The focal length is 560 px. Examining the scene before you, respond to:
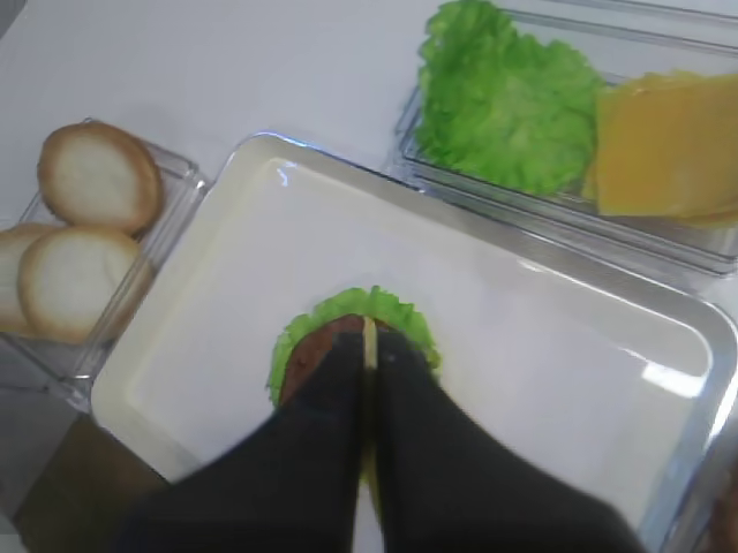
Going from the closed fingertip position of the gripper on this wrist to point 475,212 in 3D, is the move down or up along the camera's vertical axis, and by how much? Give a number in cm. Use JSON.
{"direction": "up", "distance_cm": 5.5}

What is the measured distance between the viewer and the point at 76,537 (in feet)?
4.194

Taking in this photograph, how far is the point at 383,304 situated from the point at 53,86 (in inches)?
18.10

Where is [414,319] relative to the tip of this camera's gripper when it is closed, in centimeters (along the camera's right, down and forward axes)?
(2.7, 1.3, 22.8)

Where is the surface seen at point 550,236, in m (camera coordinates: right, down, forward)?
(0.109, -0.014, 0.345)

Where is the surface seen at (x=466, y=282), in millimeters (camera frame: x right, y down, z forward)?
(63, 16, 375)

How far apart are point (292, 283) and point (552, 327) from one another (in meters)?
0.186

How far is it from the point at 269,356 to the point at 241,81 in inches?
10.05

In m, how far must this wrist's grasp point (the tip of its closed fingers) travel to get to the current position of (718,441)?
0.243

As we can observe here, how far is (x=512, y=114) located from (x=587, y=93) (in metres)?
0.047

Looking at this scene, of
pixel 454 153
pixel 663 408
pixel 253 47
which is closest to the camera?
pixel 663 408

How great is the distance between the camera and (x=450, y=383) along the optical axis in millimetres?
357

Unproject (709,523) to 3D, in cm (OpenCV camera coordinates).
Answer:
(14.9, 11.7, 25.0)

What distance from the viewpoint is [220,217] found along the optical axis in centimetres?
45.2

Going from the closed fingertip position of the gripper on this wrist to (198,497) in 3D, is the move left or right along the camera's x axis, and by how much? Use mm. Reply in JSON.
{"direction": "left", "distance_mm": 17}

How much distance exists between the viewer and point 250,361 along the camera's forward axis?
0.408 metres

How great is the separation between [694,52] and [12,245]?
19.37 inches

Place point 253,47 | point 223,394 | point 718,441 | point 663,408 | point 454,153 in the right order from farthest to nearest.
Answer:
point 253,47 > point 223,394 > point 454,153 > point 663,408 > point 718,441

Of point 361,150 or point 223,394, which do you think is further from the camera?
point 361,150

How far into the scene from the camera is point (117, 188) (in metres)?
0.453

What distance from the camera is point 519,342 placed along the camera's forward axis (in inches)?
13.83

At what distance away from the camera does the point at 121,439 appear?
1.295 feet

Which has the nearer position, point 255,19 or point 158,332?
point 158,332

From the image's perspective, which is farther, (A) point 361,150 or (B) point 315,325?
(A) point 361,150

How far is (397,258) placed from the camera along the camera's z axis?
0.397 meters

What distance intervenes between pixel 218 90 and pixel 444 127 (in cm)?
25.5

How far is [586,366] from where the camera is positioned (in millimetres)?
334
